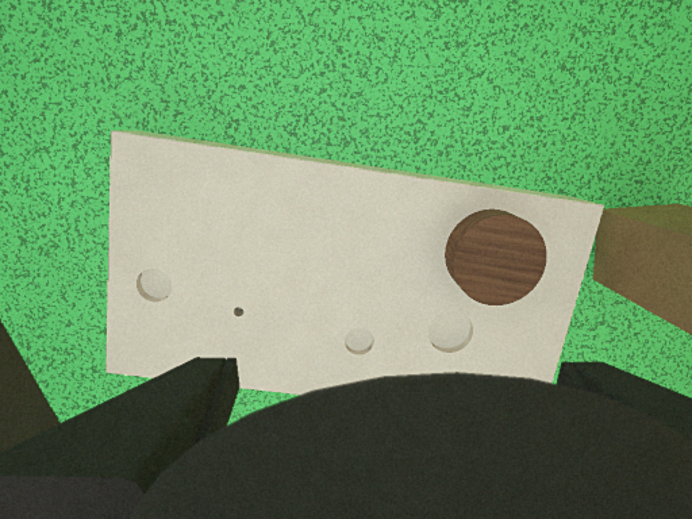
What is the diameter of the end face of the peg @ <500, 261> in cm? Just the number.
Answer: 3.6
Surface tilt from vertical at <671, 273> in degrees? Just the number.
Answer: 0
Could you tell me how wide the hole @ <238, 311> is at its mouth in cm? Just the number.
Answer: 0.4
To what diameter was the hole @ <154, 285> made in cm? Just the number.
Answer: 1.4
